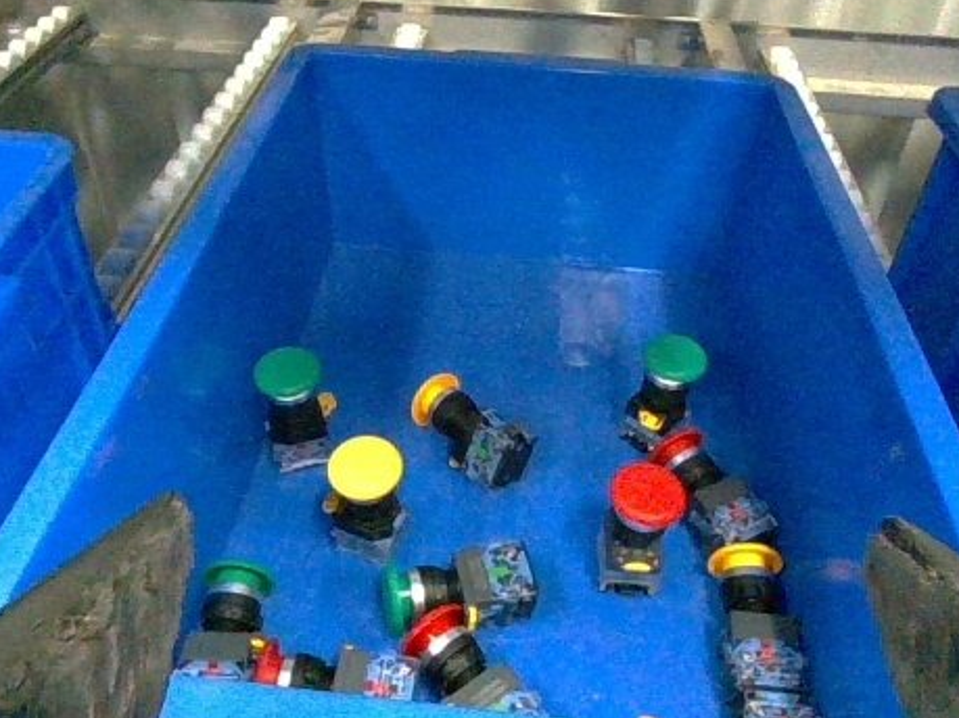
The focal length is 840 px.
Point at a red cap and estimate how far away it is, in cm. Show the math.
Pixel: (648, 495)
Edge pixels: (610, 481), (685, 508)
Span in pixels = sqrt((685 - 610)^2 + (508 - 481)^2) = 80 px
Physical span ≈ 3.9 cm
Distance = focal length * physical span / span in pixels = 840 * 3.9 / 80 = 41.0 cm
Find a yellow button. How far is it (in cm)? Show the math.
Pixel: (366, 468)
Edge pixels: (329, 469), (402, 469)
Span in pixels = 402 - 329 = 73 px
Physical span ≈ 3.8 cm
Distance = focal length * physical span / span in pixels = 840 * 3.8 / 73 = 43.7 cm
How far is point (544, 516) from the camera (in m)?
0.502
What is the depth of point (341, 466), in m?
0.438
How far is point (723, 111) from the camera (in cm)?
60.4
